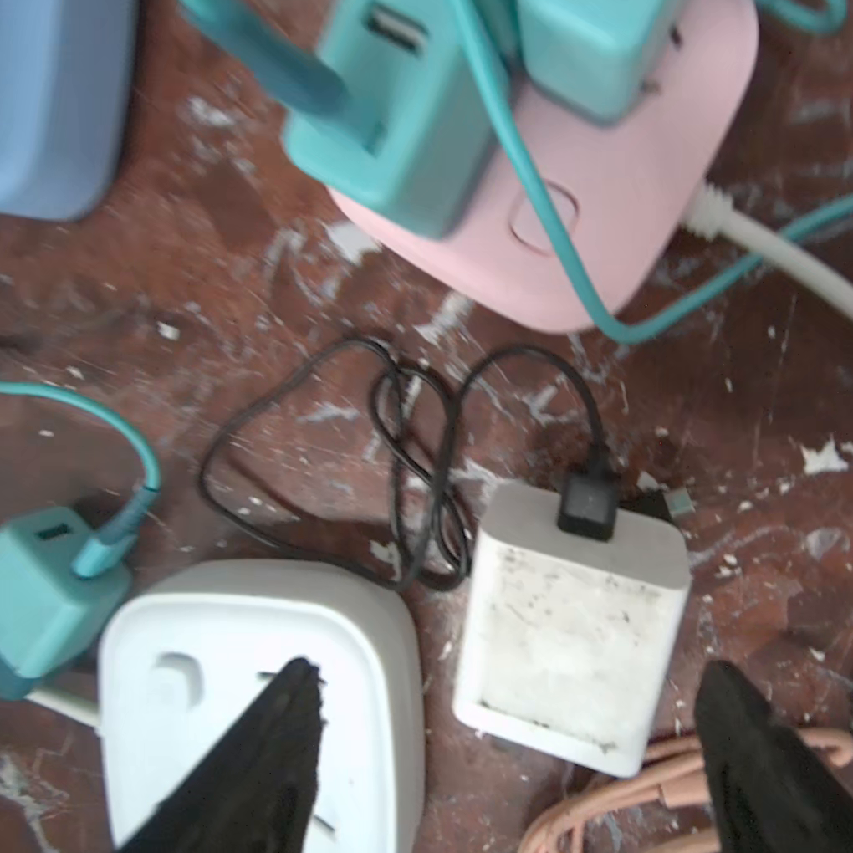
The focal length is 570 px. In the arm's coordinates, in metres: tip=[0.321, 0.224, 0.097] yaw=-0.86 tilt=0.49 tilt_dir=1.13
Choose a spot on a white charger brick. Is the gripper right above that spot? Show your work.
White charger brick: at (576, 622)
Spot straight below the gripper: (537, 568)
Gap right in the image ≈ 0.010 m
Gap up in the image ≈ -0.013 m
Image right, in the arm's axes = (cos(yaw), sin(yaw)) = (cos(-0.86), sin(-0.86)) = (0.652, -0.758)
Image up, in the arm's axes = (-sin(yaw), cos(yaw)) = (0.758, 0.652)
Move = gap right * image right + gap up * image up = 0.010 * (0.652, -0.758) + (-0.013) * (0.758, 0.652) = (-0.003, -0.016) m
Goal = tip + move = (0.321, 0.224) + (-0.003, -0.016) = (0.318, 0.208) m
Length of the move = sqrt((-0.003)^2 + (-0.016)^2) = 0.016 m
Lined up (within 0.02 m)? 0.016 < 0.02, so yes
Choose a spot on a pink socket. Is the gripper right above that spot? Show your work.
Pink socket: at (586, 204)
Spot straight below the gripper: (537, 568)
Gap right in the image ≈ 0.013 m
Gap up in the image ≈ 0.085 m
Image right, in the arm's axes = (cos(yaw), sin(yaw)) = (cos(-0.86), sin(-0.86)) = (0.652, -0.758)
Image up, in the arm's axes = (-sin(yaw), cos(yaw)) = (0.758, 0.652)
Move = gap right * image right + gap up * image up = 0.013 * (0.652, -0.758) + 0.085 * (0.758, 0.652) = (0.073, 0.046) m
Goal = tip + move = (0.321, 0.224) + (0.073, 0.046) = (0.394, 0.270) m
Length of the move = sqrt(0.073^2 + 0.046^2) = 0.086 m
Lined up (within 0.02 m)? 0.086 >= 0.02, so no
